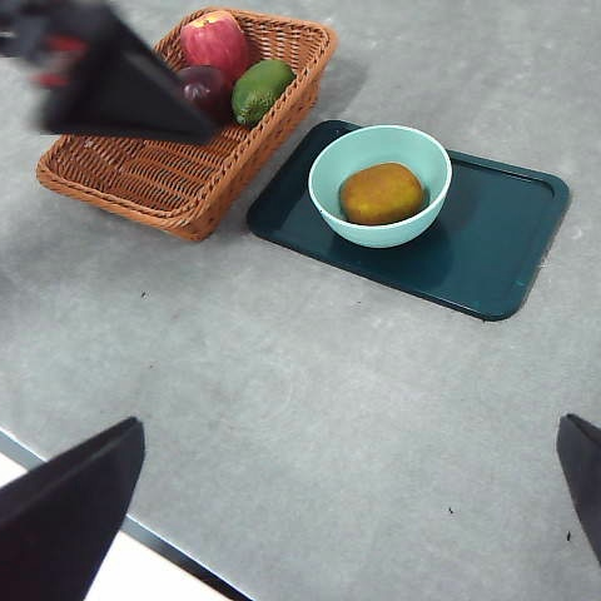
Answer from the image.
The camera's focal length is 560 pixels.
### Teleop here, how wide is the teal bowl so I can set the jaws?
roughly 11.8cm

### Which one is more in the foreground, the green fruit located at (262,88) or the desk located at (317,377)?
That's the desk.

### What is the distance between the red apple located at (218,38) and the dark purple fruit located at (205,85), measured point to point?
About 6.5cm.

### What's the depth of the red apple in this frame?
Maybe 58.6cm.

